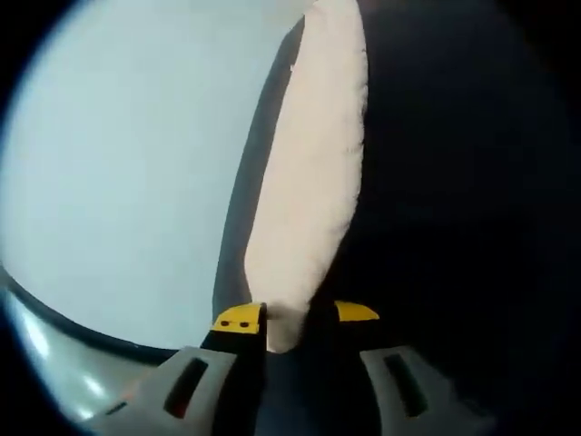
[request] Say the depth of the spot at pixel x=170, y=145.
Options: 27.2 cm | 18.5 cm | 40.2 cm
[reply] 40.2 cm
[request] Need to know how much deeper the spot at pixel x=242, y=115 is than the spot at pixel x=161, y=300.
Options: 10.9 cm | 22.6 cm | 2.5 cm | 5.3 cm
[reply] 10.9 cm
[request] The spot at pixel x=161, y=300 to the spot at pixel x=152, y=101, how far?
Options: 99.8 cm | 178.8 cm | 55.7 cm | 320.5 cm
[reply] 55.7 cm
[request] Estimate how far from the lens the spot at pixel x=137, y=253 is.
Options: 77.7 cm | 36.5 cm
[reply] 36.5 cm
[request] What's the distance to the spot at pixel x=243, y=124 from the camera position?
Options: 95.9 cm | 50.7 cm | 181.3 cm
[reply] 50.7 cm
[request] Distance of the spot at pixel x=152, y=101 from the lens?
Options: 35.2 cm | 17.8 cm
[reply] 35.2 cm
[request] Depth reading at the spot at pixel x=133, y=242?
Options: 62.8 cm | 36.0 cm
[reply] 36.0 cm
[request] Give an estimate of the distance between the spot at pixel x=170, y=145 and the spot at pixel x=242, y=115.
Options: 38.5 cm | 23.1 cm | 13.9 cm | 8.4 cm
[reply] 23.1 cm
